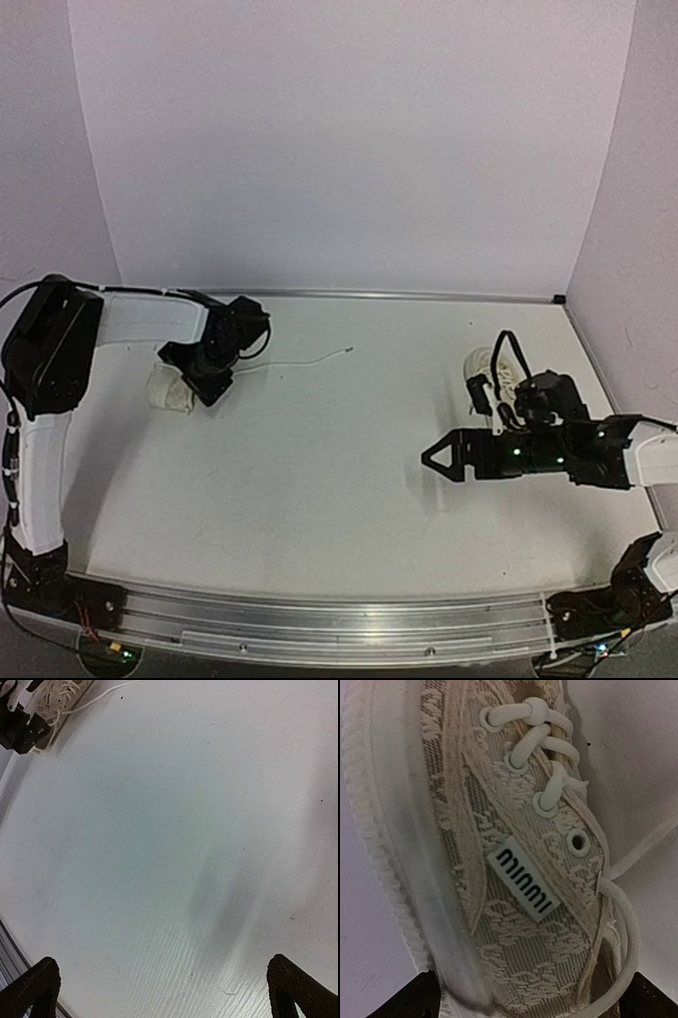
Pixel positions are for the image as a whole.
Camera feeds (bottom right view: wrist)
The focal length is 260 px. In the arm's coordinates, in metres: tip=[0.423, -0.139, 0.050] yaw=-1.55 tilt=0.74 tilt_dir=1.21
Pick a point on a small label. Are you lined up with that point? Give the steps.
Small label: at (525, 880)
Where the gripper would land, going straight down: (533, 986)
Gap right in the image ~ 0.003 m
Gap up in the image ~ 0.047 m
Image right, in the arm's axes = (cos(yaw), sin(yaw)) = (cos(-1.55), sin(-1.55)) = (0.021, -1.000)
Image up, in the arm's axes = (-sin(yaw), cos(yaw)) = (1.000, 0.021)
Move = gap right * image right + gap up * image up = 0.003 * (0.021, -1.000) + 0.047 * (1.000, 0.021) = (0.047, -0.002) m
New position = tip + move = (0.423, -0.139) + (0.047, -0.002) = (0.470, -0.141) m
Distance to move = sqrt(0.047**2 + (-0.002)**2) = 0.047 m
Lined up (within 0.02 m)? 0.047 >= 0.02, so no
